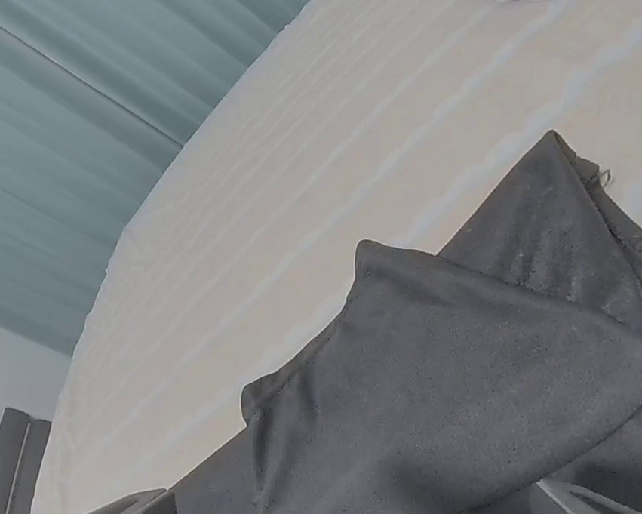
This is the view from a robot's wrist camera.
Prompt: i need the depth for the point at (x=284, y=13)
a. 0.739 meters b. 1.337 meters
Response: b

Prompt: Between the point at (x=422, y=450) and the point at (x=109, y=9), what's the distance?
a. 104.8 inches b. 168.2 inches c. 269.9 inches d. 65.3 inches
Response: d

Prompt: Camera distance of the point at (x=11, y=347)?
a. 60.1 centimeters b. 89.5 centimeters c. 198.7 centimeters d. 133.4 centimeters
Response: c

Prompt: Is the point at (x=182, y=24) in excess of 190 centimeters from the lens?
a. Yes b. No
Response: b

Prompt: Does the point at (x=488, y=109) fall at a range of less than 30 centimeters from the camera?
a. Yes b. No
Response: a

